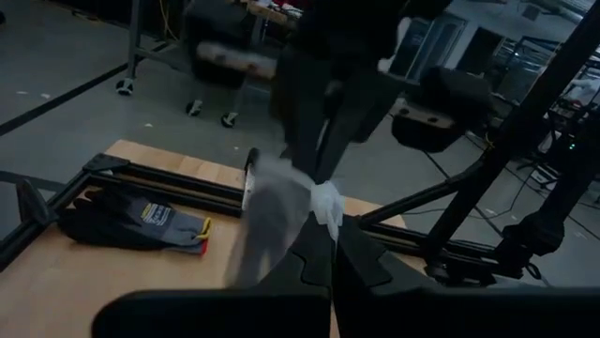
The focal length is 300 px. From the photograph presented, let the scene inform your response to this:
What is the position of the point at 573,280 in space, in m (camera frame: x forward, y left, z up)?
(2.355, -2.127, -0.849)

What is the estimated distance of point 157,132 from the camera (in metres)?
2.253

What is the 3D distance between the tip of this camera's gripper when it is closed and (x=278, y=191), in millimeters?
28

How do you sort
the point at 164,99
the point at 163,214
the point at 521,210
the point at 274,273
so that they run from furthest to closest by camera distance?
the point at 521,210 > the point at 164,99 > the point at 163,214 > the point at 274,273

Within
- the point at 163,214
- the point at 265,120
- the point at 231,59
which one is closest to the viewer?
the point at 231,59

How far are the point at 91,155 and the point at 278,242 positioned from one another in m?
2.109

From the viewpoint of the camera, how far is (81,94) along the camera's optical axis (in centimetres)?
237.4

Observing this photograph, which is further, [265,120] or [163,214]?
[265,120]

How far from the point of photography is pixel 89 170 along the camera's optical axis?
55.7 centimetres

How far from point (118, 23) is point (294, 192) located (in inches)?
208.65

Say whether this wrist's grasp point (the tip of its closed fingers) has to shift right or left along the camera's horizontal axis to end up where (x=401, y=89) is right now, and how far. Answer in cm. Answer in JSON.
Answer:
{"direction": "right", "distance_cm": 5.0}

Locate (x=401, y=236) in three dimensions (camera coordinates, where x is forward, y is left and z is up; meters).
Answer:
(0.724, -0.239, -0.154)

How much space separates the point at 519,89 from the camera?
498.4 cm

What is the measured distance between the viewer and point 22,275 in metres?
0.383

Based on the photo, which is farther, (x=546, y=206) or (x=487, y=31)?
(x=487, y=31)

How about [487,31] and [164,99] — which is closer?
[164,99]

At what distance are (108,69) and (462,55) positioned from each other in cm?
532.3

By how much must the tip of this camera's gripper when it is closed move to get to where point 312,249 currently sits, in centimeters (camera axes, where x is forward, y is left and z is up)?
(-3.5, 0.7, 0.0)

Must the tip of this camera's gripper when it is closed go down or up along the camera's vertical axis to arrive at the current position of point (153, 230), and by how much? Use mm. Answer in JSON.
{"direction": "down", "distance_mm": 76}

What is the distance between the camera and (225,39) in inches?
7.07

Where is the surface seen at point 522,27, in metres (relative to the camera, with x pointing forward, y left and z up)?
(4.781, -3.518, 2.292)

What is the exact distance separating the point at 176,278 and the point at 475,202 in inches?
22.90

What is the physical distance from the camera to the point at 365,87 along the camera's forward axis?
6.58 inches

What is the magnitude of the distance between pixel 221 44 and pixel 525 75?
6187mm

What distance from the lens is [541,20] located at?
15.326 ft

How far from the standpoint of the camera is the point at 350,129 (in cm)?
16.5

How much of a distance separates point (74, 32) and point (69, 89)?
5.551ft
